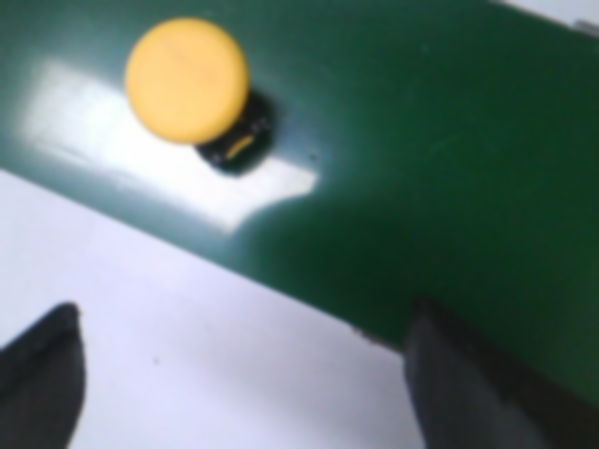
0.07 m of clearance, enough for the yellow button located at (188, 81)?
yes
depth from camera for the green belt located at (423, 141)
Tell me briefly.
0.229 m.
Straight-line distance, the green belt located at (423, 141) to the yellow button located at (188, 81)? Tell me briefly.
Best guess: 0.115 m.
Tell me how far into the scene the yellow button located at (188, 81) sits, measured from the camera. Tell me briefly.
I'd say 0.161 m.
